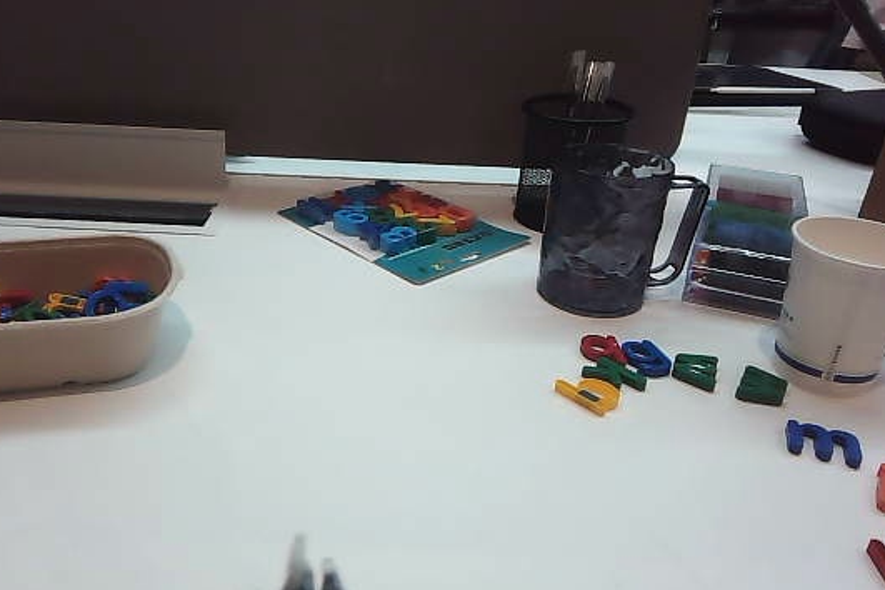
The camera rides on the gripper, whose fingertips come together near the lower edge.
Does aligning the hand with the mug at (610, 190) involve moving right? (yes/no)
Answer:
Yes.
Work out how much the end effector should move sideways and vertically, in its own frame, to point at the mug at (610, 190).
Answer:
Right: 140 mm, down: 111 mm.
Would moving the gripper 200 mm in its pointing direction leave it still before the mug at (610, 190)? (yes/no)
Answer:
Yes.
